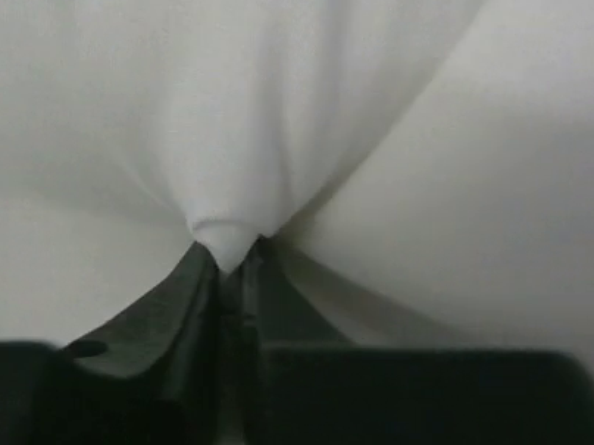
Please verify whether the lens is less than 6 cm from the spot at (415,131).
no
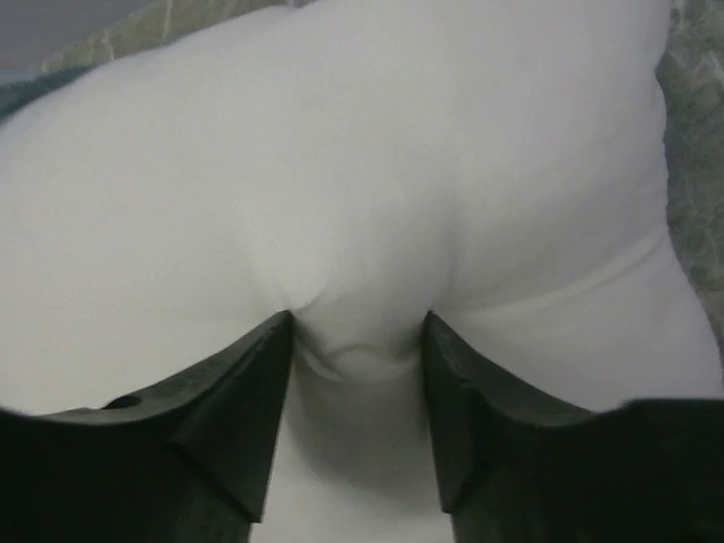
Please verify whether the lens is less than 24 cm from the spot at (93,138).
yes
